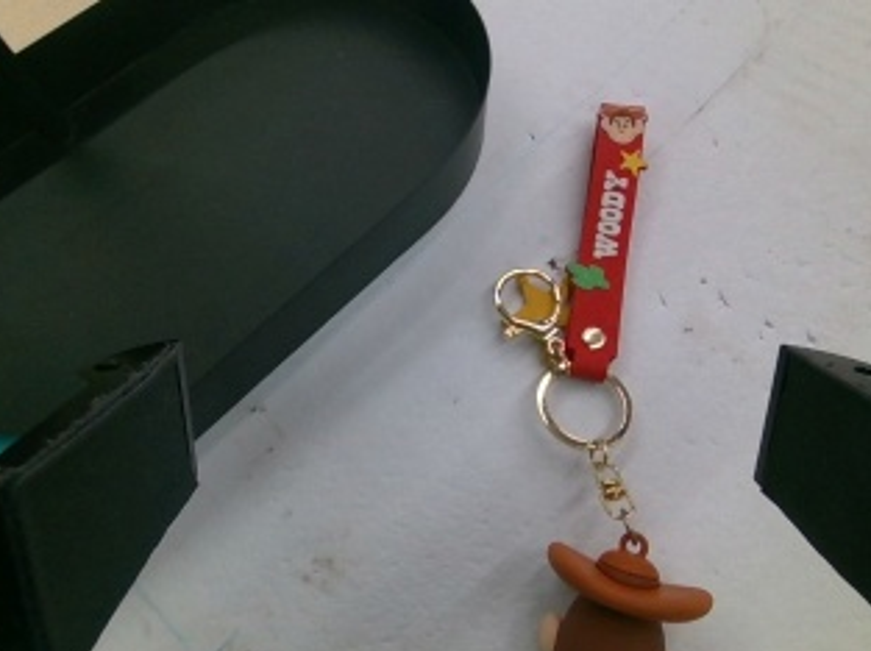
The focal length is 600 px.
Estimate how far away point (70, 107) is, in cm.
24.7
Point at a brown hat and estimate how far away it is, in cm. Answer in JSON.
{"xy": [616, 580], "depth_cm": 14.8}
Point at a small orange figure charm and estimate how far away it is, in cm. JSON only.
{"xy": [608, 635], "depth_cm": 14.5}
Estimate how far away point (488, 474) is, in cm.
18.7
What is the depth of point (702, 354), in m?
0.20
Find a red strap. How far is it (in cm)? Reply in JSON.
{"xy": [596, 271], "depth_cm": 20.4}
